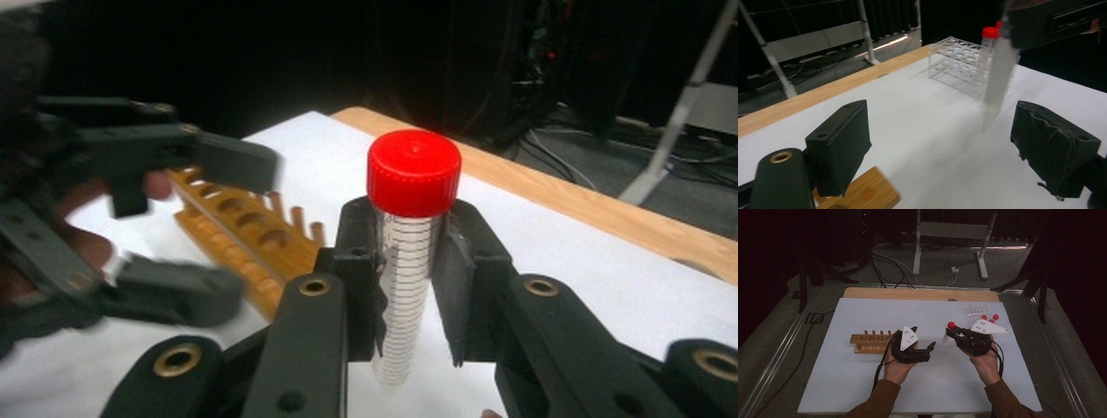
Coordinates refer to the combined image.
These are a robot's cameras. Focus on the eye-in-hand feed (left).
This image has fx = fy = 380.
the red cap at (414,173) depth value ... 2.9 inches
the red cap at (414,173)_width ... 0.7 inches
